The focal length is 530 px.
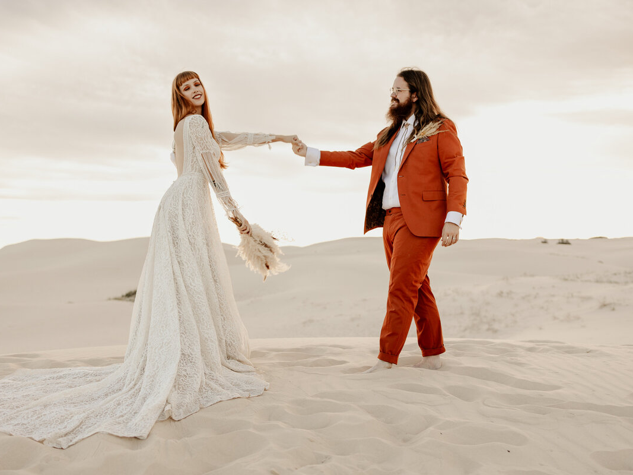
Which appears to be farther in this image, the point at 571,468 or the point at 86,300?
the point at 86,300

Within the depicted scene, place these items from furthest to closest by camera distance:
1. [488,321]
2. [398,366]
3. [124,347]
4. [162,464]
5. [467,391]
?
1. [488,321]
2. [124,347]
3. [398,366]
4. [467,391]
5. [162,464]

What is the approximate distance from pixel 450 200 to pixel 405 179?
424 mm

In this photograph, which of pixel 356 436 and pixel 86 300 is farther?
pixel 86 300

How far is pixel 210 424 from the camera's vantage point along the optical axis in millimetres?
3236

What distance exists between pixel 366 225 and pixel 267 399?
198 cm

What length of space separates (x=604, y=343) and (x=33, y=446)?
667 centimetres

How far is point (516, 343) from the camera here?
6.02m

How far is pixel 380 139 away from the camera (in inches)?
195

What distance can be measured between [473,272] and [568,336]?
11.7 m

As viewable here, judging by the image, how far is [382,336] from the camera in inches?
179

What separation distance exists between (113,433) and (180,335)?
878mm

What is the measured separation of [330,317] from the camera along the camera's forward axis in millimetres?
11396

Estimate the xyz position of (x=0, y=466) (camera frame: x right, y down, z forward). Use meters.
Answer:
(-1.68, 1.21, 2.74)

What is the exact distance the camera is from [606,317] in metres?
8.32

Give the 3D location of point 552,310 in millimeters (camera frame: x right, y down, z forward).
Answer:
(4154, 1293, 9398)

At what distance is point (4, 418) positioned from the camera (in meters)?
3.30

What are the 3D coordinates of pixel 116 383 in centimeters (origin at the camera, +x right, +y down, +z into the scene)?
(-143, 104, 371)

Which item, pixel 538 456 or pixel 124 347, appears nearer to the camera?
pixel 538 456

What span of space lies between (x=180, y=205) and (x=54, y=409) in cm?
173

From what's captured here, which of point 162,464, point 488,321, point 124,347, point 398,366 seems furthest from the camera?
point 488,321

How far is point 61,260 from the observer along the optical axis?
25.1 metres

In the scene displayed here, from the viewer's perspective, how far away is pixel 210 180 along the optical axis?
170 inches
